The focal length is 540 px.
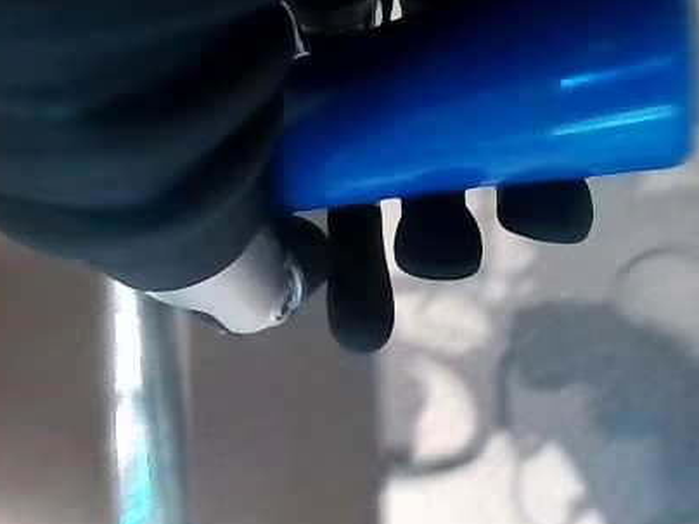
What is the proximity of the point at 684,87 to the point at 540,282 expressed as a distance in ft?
1.320

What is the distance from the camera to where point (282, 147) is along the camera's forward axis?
109 mm

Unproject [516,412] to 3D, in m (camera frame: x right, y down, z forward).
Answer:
(0.144, 0.130, 0.461)

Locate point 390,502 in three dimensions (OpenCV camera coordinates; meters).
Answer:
(0.037, 0.223, 0.495)

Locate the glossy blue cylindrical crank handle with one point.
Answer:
(492,78)

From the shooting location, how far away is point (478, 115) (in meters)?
0.090

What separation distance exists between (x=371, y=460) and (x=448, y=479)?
0.242 feet

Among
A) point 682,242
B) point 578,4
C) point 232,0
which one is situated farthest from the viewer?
point 682,242

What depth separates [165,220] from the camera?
0.226 feet

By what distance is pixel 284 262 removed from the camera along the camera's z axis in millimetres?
113

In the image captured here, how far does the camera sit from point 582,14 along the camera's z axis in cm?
8.2

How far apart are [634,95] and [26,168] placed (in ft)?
0.259

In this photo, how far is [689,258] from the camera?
1.375 feet

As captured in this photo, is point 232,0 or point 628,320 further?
point 628,320

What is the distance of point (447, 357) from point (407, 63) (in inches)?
16.30

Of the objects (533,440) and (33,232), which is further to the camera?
(533,440)

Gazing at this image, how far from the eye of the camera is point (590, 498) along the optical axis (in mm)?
437

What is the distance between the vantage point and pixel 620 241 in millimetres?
439
